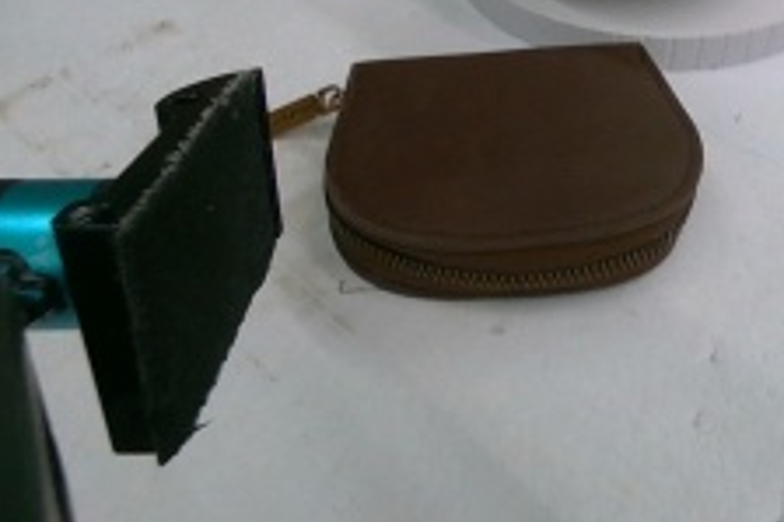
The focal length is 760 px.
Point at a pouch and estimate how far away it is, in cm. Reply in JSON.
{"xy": [516, 159], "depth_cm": 21.0}
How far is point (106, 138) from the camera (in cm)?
26.2
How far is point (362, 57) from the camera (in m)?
0.30
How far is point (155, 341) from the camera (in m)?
0.08
